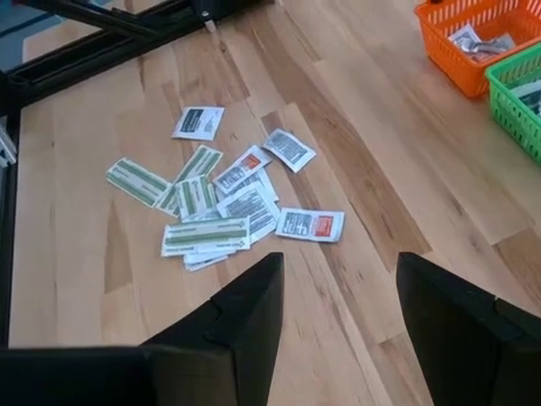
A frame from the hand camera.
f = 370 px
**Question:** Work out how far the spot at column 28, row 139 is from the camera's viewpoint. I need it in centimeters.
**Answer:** 53.4 cm

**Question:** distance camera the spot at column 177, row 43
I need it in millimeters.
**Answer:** 552 mm

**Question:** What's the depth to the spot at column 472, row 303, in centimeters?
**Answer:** 6.7 cm

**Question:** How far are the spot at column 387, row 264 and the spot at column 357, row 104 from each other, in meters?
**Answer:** 0.190 m

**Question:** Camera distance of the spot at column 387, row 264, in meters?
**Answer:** 0.308 m

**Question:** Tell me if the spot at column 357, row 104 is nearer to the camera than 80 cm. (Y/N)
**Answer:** Y

